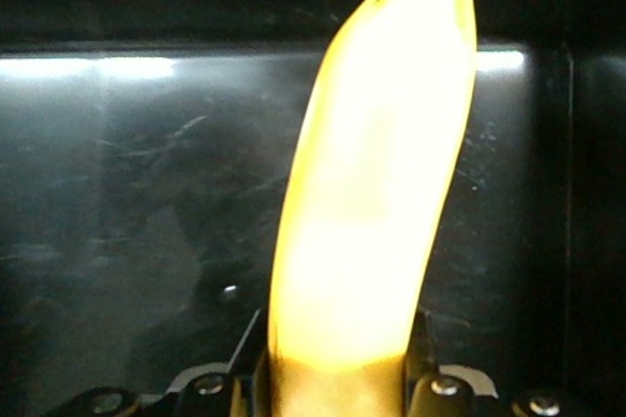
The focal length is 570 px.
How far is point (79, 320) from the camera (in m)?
0.246
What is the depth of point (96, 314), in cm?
24.6
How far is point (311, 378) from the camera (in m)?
0.126
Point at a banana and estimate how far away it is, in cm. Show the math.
Pixel: (380, 140)
Edges: (285, 205), (433, 236)
Size in pixels = √((433 - 285)² + (236 - 205)²) = 151 px
True size ≈ 3.4 cm
Distance = focal length × true size / size in pixels = 570 × 3.4 / 151 = 12.8 cm
